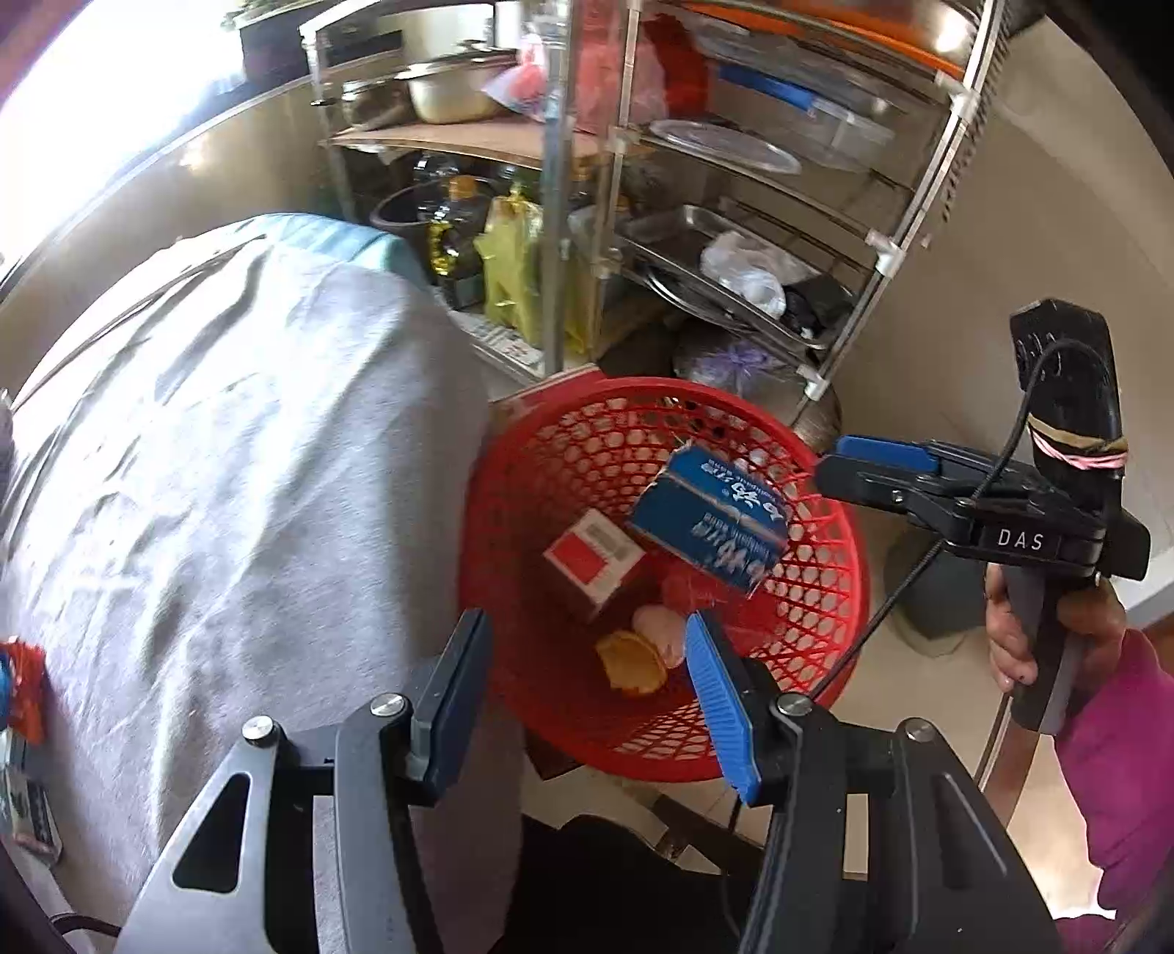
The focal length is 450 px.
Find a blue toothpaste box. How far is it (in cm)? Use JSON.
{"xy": [708, 517], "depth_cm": 25.9}
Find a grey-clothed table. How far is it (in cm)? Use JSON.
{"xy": [219, 439], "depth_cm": 18.9}
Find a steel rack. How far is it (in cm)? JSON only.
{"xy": [889, 253], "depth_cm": 29.5}
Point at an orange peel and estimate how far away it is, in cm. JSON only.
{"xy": [630, 660], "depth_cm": 29.9}
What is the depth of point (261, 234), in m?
0.302
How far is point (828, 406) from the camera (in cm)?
69.6
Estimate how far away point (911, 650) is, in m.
0.750
